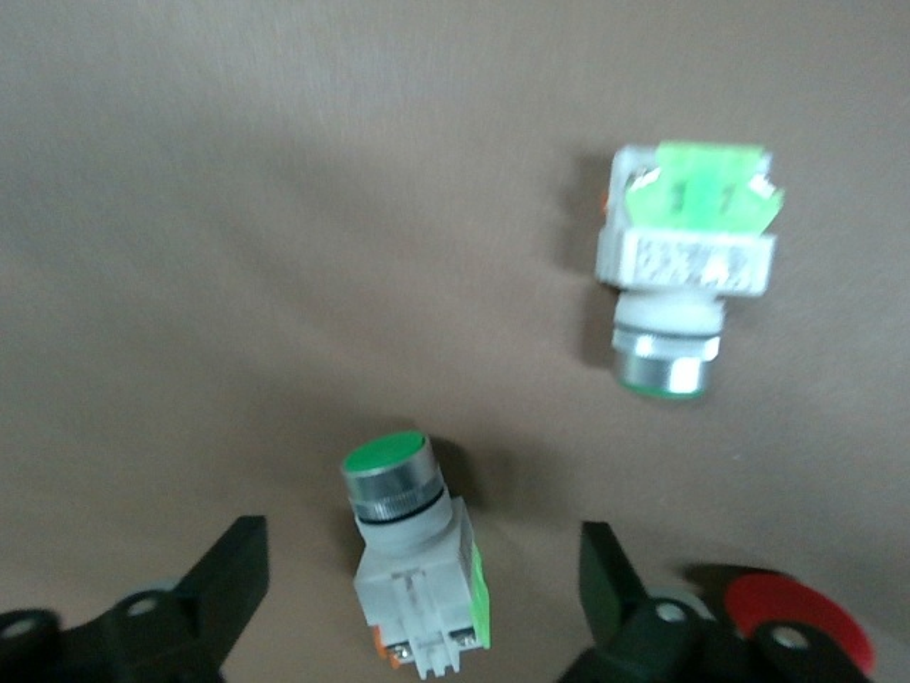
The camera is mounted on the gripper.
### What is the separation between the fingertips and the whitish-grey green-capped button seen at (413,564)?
About 1.7 centimeters straight-line.

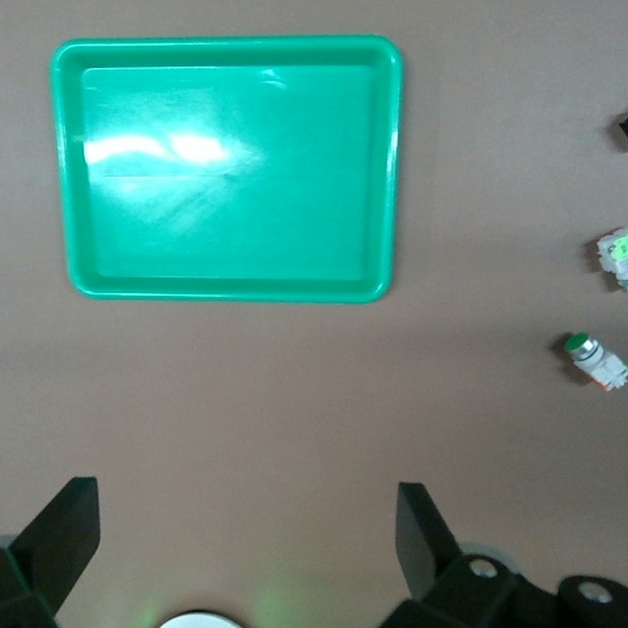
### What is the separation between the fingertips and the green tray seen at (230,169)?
About 42.1 centimeters straight-line.

